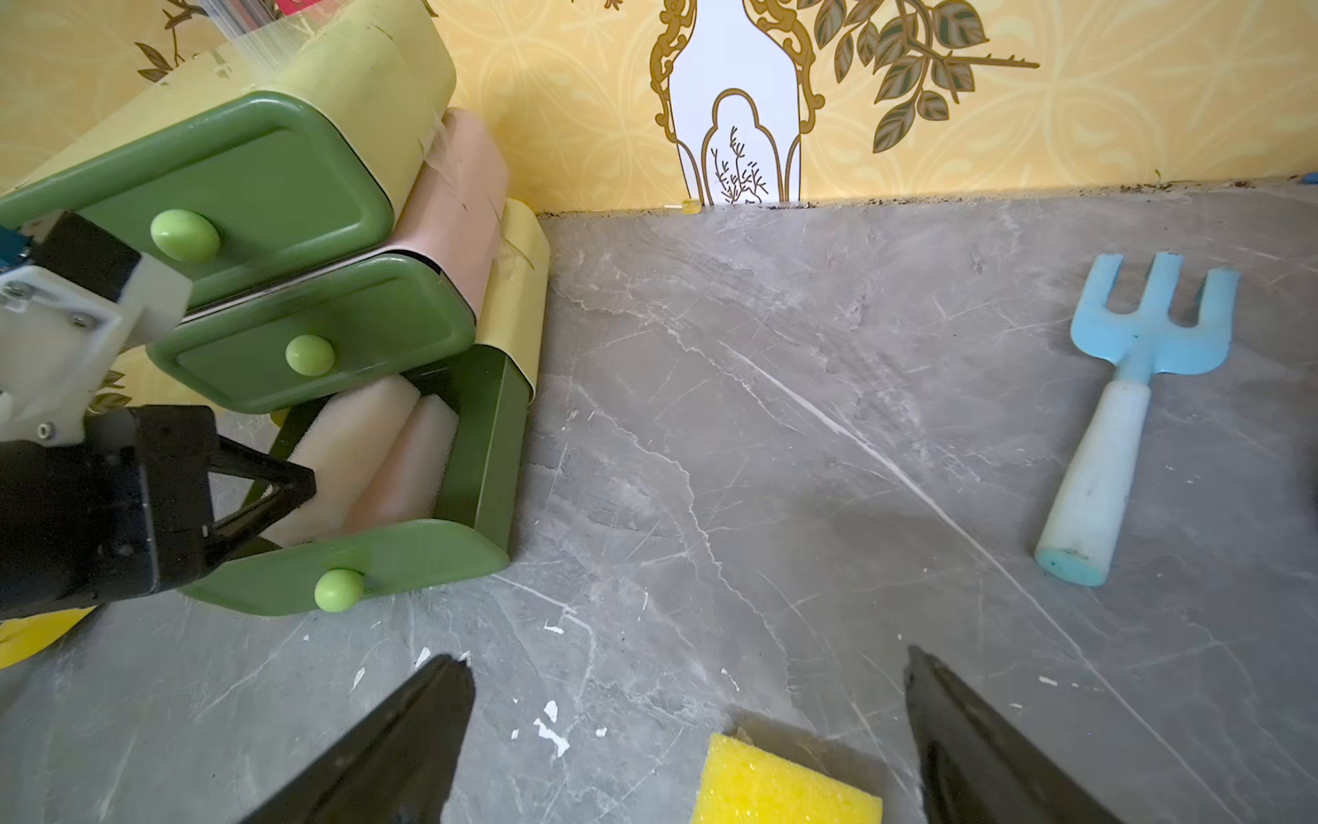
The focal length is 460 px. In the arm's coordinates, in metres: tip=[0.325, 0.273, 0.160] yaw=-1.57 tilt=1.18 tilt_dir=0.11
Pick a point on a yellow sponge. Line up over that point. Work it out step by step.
Yellow sponge: pixel (784, 785)
Where the gripper would land: (762, 759)
Offset right in the picture ≈ 0.008 m
Offset up in the picture ≈ -0.008 m
Picture right, in the arm's axes = (cos(yaw), sin(yaw)) = (cos(-1.57), sin(-1.57)) = (0.001, -1.000)
Picture up, in the arm's axes = (-sin(yaw), cos(yaw)) = (1.000, 0.001)
Move = offset right × picture right + offset up × picture up = 0.008 × (0.001, -1.000) + (-0.008) × (1.000, 0.001) = (-0.008, -0.008) m
Target = tip + move = (0.325, 0.273) + (-0.008, -0.008) = (0.317, 0.265) m
Length of the move = √((-0.008)² + (-0.008)²) = 0.011 m
Lined up already (within 0.02 m)? 0.011 < 0.02, so yes
